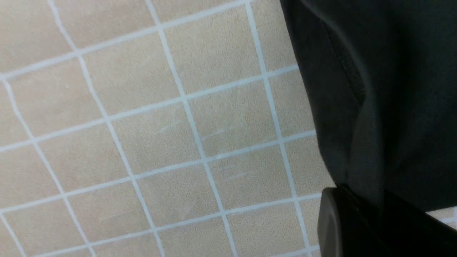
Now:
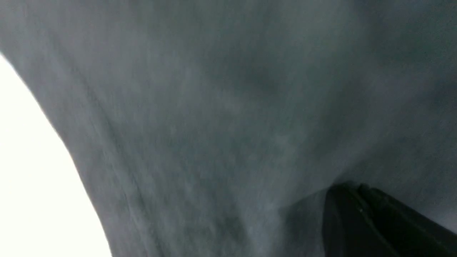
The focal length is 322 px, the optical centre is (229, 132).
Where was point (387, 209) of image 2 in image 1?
on the gripper
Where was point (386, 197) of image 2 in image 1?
on the gripper
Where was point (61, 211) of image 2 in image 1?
out of view
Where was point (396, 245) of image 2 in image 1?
on the gripper
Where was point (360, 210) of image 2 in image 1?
on the gripper
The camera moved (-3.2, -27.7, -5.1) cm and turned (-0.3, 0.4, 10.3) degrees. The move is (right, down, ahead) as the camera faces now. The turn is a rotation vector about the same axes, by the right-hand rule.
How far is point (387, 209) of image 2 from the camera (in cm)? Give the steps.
Match in image 1: it moves with the camera, so can't triangulate
Depth ≈ 9.7 cm
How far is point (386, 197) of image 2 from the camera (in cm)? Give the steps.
Match in image 1: it moves with the camera, so can't triangulate
Depth ≈ 10.5 cm
